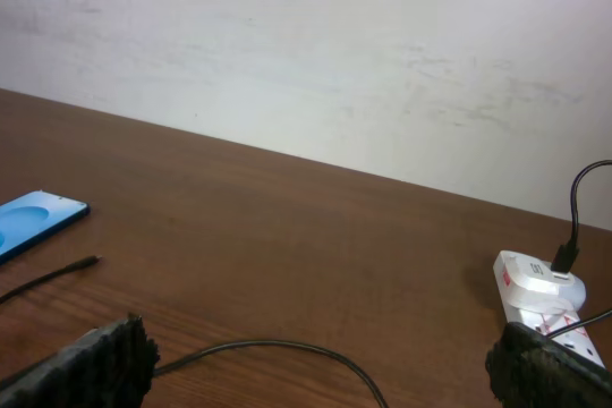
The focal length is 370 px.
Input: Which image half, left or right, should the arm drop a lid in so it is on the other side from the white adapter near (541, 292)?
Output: left
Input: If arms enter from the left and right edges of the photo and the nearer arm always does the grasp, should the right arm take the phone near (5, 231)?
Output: no
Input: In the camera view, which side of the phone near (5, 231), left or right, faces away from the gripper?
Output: left
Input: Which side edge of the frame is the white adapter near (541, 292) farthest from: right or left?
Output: left
